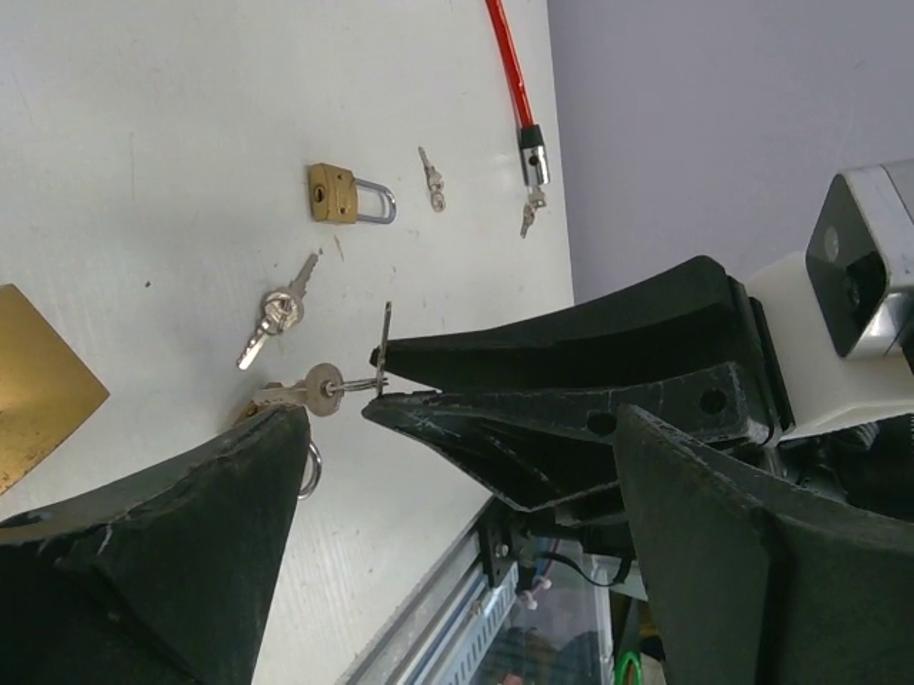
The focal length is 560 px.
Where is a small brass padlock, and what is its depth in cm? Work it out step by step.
Location: (334, 186)
Edges: (352, 173), (352, 223)
Apparent size = 223 − 173 = 50 px
Physical size ≈ 2.8 cm
Distance from the camera = focal length × physical size / apparent size = 560 × 2.8 / 50 = 31.4 cm
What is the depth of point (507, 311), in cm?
54.6
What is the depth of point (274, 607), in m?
0.267
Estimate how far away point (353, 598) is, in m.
0.320
